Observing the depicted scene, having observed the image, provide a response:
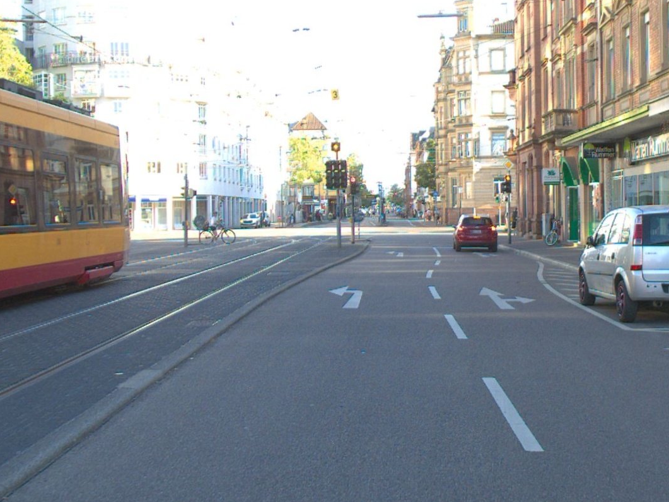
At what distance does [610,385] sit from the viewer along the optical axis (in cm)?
897

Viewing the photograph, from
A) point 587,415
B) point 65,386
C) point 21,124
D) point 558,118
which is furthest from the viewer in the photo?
point 558,118

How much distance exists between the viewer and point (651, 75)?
28368 millimetres

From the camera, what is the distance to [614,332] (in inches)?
508

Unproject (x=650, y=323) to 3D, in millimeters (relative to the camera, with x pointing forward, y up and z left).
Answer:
(13936, -970, -4420)

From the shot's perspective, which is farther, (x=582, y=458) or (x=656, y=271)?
(x=656, y=271)

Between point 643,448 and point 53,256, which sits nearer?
point 643,448

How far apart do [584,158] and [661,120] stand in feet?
39.1

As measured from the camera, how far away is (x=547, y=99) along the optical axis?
4926 cm

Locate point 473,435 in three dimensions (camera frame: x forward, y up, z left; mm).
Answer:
(6960, -1204, -957)

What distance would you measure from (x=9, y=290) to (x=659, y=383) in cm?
1054

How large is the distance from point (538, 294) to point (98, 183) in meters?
9.10

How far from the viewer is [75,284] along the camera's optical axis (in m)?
20.7

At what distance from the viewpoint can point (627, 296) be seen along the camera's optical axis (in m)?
14.3

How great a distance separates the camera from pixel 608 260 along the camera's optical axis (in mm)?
15451

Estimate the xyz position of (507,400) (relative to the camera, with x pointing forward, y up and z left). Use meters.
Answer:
(8.27, -1.16, -1.42)

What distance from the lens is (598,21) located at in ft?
117

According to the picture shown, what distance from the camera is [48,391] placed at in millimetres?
8667

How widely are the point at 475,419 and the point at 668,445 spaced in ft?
4.98

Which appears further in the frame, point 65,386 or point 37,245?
point 37,245

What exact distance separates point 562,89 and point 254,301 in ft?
101

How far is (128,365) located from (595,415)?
15.0 feet

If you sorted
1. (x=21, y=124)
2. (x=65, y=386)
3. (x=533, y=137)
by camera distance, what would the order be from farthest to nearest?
1. (x=533, y=137)
2. (x=21, y=124)
3. (x=65, y=386)
